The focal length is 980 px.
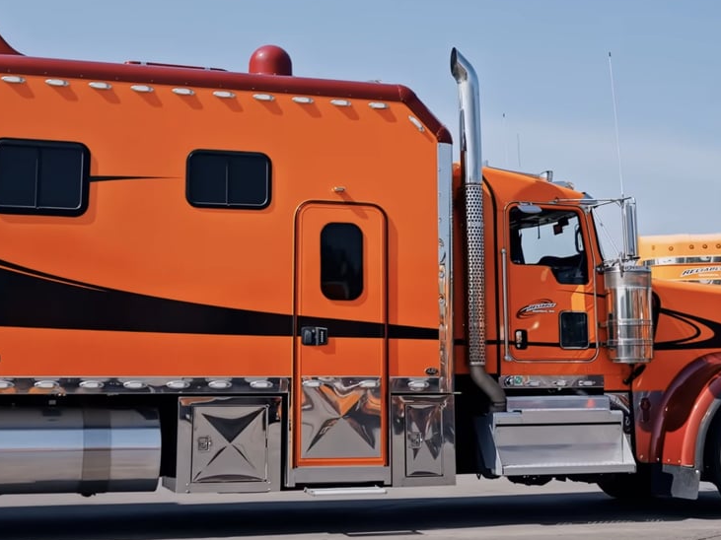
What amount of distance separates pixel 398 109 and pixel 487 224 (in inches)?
56.6

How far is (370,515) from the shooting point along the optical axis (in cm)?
1022

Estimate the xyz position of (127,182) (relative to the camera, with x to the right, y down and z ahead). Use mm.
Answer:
(-1978, -742, 8317)

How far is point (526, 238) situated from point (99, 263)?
415 cm

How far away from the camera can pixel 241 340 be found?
333 inches

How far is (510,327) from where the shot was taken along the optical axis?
374 inches

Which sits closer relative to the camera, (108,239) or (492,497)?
(108,239)

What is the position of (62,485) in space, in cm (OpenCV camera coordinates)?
(-244, 177, 802)

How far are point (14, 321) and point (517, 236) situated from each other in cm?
477

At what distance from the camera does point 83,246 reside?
26.8 ft

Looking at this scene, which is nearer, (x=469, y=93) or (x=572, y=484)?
(x=469, y=93)

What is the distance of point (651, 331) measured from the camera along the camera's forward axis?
31.8 feet

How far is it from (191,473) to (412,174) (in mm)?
3323

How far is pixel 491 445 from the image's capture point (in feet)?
30.1

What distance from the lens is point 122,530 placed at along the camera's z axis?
911 cm

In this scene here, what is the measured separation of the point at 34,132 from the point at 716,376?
22.2ft

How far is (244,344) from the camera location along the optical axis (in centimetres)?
846

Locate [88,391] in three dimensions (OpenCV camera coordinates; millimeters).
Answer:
(-2257, 1010, 8112)

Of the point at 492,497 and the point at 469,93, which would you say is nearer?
the point at 469,93

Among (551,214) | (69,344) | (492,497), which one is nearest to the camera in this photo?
(69,344)

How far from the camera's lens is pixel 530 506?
1122cm

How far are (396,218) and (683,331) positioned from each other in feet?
11.2

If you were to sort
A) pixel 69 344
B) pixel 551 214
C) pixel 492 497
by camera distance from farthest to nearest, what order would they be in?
pixel 492 497 → pixel 551 214 → pixel 69 344
